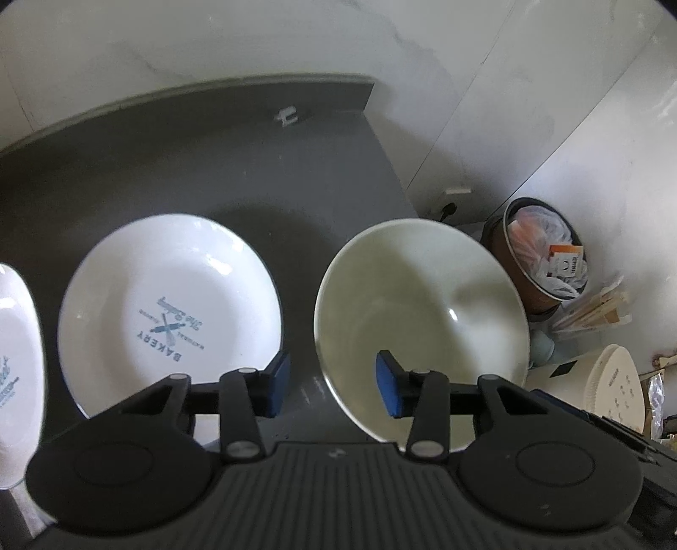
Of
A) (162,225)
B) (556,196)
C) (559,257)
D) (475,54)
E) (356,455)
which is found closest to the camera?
(356,455)

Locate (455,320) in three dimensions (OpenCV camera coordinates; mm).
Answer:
(100, 32, 249)

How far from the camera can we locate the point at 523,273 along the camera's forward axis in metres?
0.486

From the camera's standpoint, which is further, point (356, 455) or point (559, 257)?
point (559, 257)

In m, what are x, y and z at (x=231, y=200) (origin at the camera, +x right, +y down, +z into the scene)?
(-0.098, -0.076, 0.278)

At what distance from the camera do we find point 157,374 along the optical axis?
0.201 metres

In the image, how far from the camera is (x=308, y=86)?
0.311 metres

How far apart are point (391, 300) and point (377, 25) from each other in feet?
0.992

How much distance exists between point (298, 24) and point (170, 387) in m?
0.337

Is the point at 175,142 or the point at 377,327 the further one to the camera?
the point at 175,142

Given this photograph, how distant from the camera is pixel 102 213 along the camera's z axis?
0.243 metres

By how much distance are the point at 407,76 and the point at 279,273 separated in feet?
1.031

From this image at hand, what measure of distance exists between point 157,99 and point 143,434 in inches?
13.22

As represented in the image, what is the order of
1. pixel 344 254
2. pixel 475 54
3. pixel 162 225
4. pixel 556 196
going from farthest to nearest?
pixel 556 196 > pixel 475 54 > pixel 162 225 > pixel 344 254

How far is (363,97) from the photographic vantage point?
349 mm

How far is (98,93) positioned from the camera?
0.218 m

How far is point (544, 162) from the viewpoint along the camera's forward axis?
646 mm

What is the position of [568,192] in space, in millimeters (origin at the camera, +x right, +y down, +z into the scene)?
(580, -222, 603)

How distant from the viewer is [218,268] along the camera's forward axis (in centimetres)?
23.3

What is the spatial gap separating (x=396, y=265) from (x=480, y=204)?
69.2 centimetres

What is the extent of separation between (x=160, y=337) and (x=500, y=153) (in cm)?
69.3

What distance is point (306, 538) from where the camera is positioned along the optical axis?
36 millimetres

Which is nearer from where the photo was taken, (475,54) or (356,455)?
(356,455)
